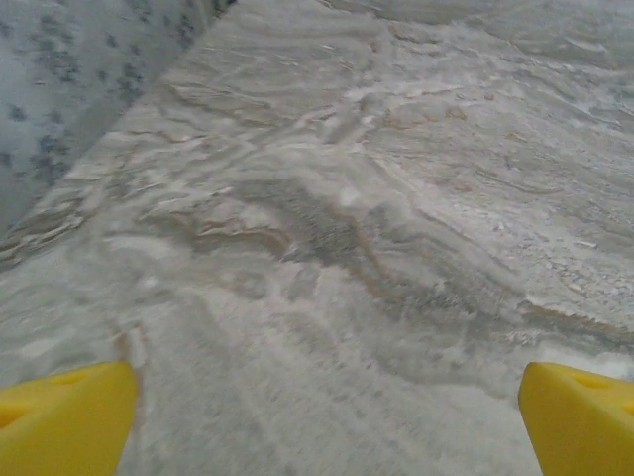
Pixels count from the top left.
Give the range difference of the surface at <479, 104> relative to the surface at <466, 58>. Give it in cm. about -4.2 cm
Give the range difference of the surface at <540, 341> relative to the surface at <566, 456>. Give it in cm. about 8.8 cm
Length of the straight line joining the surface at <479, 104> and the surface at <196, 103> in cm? about 20.8 cm
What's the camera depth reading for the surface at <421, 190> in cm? about 22.4 cm
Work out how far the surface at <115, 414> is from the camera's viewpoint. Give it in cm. about 8.6 cm
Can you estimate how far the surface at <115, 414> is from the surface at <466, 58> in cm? about 33.9 cm
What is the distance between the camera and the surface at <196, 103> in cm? about 29.2 cm
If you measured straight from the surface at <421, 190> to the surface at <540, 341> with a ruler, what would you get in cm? about 10.0 cm
